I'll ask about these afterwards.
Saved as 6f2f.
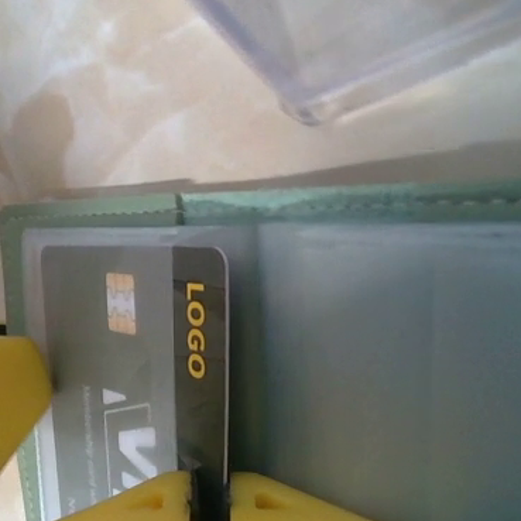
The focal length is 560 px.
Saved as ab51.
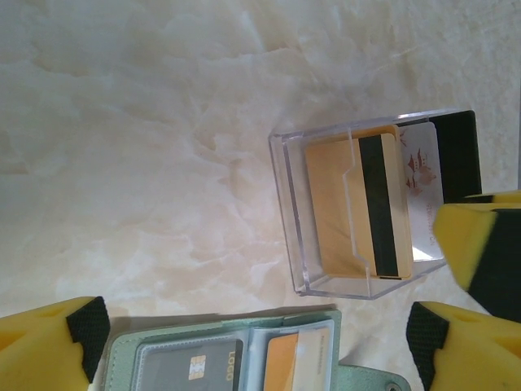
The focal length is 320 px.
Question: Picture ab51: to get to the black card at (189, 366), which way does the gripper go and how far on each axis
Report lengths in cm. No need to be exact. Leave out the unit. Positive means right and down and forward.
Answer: (-3, +7, +3)

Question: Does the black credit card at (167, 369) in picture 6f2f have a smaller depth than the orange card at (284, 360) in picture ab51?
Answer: yep

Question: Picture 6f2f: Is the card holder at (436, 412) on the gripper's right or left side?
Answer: right

